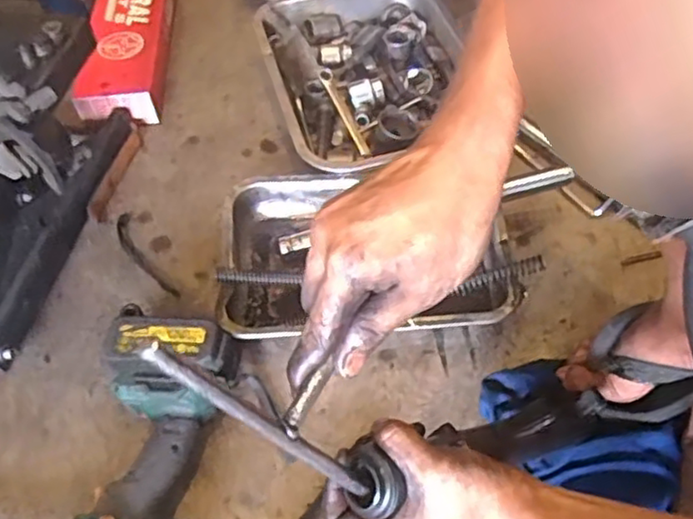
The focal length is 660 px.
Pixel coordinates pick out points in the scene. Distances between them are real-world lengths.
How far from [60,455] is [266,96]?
554mm

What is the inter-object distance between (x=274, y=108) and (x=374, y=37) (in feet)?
0.607

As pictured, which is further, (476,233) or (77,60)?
(77,60)

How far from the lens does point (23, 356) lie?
739 millimetres

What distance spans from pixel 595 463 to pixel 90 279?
58.6cm

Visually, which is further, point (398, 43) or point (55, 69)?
point (398, 43)

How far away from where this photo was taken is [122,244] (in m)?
0.808

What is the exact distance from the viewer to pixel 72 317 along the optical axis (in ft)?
2.489

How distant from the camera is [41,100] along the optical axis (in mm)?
602

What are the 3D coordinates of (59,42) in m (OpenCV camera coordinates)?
(-0.312, -0.238, 0.775)

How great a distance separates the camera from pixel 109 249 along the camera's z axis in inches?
32.31

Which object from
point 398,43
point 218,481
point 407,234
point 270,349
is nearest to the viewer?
point 407,234

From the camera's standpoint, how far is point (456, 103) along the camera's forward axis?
335mm

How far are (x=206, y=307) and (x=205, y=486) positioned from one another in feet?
0.641

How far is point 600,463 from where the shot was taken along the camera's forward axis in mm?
579

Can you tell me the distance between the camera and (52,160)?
0.647m

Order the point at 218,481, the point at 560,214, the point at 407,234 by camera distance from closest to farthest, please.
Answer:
the point at 407,234 → the point at 218,481 → the point at 560,214

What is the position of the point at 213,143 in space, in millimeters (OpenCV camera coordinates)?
(-177, -156, 928)

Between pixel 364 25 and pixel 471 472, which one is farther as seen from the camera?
pixel 364 25

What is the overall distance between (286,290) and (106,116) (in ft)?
1.276

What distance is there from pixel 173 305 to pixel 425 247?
0.501 m

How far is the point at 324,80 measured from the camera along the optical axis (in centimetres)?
90.8

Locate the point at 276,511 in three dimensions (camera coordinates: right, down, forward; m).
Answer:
(-0.065, 0.236, 0.611)
